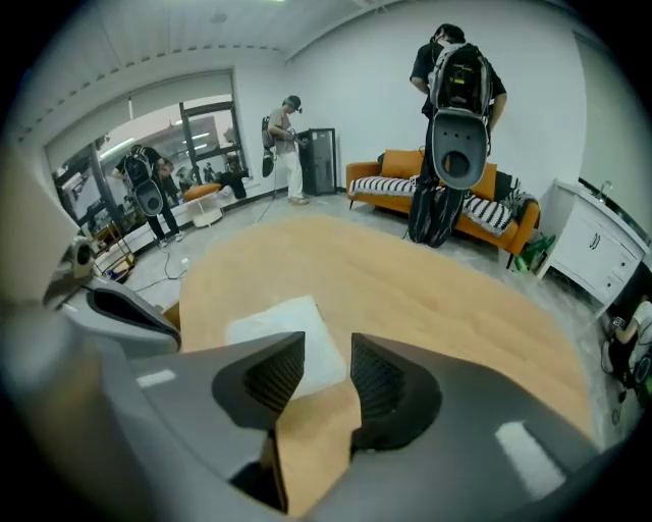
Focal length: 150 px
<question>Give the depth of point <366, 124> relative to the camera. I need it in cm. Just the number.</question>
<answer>156.1</answer>
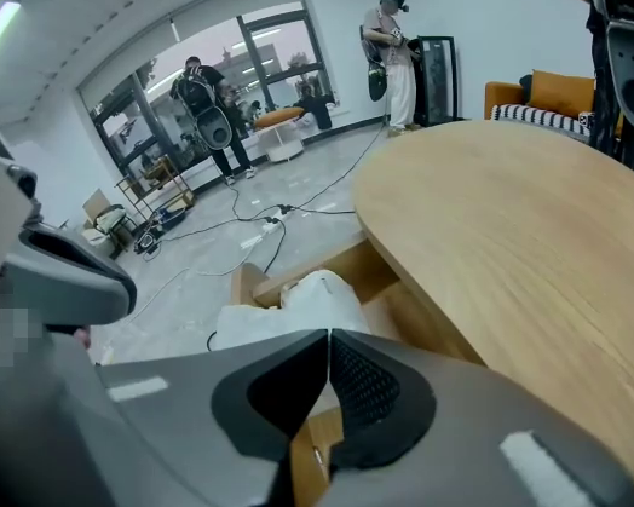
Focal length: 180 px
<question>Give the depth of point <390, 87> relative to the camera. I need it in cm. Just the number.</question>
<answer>130.4</answer>
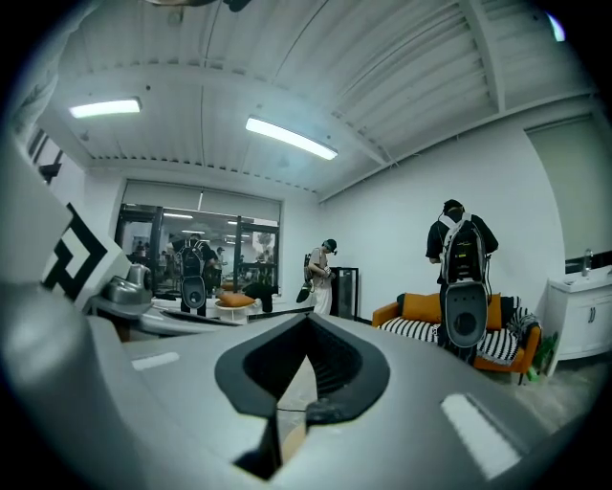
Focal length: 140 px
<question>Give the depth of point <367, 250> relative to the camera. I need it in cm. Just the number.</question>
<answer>237.7</answer>
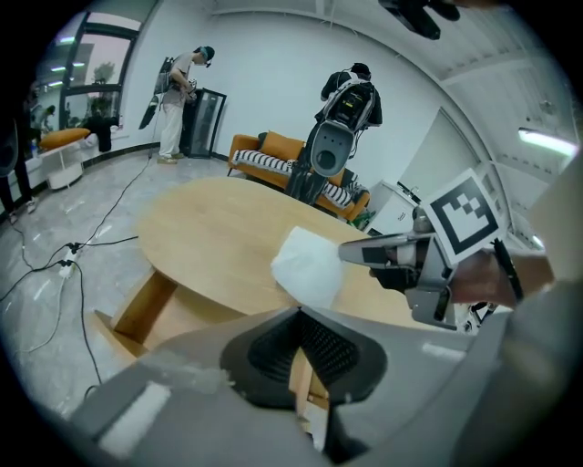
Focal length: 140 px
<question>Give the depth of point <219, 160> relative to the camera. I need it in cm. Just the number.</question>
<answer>190.5</answer>
